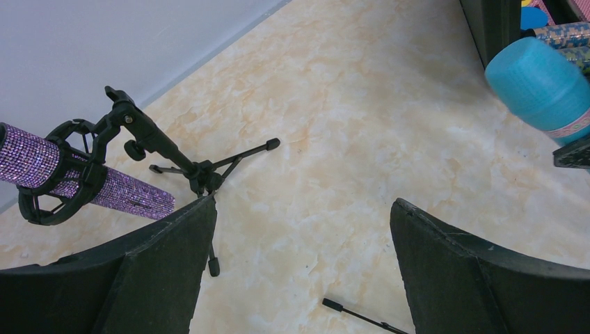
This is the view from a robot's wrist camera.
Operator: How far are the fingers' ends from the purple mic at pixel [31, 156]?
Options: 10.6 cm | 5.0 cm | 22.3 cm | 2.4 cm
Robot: 22.3 cm
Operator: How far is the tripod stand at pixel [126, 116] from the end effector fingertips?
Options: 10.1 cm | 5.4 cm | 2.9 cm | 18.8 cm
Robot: 18.8 cm
